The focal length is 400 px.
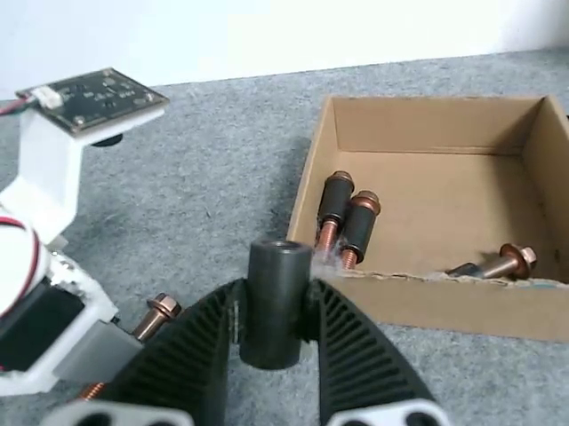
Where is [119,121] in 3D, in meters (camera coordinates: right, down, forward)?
(-0.062, -0.033, 0.143)

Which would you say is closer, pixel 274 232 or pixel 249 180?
pixel 274 232

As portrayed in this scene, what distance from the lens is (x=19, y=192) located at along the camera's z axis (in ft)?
0.504

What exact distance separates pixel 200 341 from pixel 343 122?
9.30 inches

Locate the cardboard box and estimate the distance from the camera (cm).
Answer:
(427,306), 19.3 cm

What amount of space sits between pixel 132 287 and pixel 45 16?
12.55 inches

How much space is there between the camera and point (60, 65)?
0.431 m

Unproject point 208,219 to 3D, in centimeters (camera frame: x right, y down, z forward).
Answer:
(-6.1, 0.4, 28.4)

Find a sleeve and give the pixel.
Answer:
[271,267]

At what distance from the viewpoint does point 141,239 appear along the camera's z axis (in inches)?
10.86

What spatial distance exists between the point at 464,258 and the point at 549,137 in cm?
9.9

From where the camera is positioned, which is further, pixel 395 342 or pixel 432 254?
pixel 432 254

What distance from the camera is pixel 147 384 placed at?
3.18 inches

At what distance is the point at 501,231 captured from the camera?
9.80 inches

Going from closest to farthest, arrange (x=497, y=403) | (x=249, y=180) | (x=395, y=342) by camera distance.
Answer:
(x=497, y=403) → (x=395, y=342) → (x=249, y=180)

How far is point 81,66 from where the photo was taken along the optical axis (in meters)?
0.432

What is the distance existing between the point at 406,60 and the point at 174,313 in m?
0.354

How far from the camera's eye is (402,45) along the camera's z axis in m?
0.419

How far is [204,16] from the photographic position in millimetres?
397
